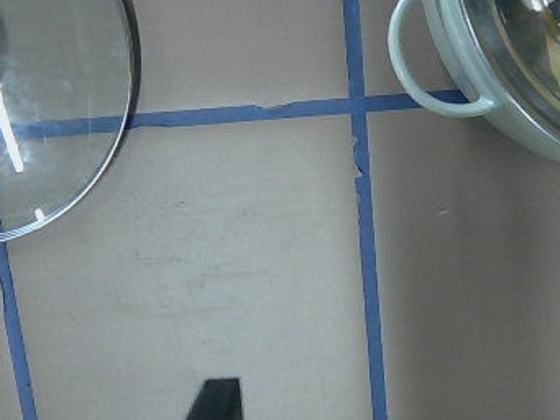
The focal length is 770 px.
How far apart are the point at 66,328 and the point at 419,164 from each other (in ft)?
0.845

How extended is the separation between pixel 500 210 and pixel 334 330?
135 millimetres

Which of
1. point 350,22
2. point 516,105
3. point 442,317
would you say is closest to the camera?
point 516,105

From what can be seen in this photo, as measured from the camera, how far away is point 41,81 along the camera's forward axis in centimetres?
49.7

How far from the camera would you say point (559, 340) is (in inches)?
19.52

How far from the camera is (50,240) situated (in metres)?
0.518

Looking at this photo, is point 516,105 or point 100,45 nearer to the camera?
point 516,105

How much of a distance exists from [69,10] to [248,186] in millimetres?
151

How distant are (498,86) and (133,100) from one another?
24.6 cm

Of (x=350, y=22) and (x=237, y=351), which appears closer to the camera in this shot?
(x=350, y=22)

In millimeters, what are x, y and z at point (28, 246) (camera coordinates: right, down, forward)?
(-162, 24, 520)

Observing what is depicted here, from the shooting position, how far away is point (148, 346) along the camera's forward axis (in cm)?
52.6

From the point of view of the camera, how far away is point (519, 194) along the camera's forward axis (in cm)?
48.0

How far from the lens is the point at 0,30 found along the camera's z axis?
494mm

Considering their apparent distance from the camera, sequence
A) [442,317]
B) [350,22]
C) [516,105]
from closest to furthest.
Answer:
1. [516,105]
2. [350,22]
3. [442,317]

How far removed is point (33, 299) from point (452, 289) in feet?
0.906

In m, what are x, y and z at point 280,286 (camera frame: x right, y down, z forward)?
(0.000, 0.050, 0.508)

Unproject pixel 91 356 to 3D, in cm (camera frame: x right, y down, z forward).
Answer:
(-12.6, 9.9, 53.1)

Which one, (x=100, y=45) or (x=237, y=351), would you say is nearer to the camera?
(x=100, y=45)

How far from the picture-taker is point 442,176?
483 mm

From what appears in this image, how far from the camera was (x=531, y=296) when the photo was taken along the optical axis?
1.614 ft

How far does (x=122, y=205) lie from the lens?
1.667 feet

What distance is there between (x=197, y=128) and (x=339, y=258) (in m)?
0.122
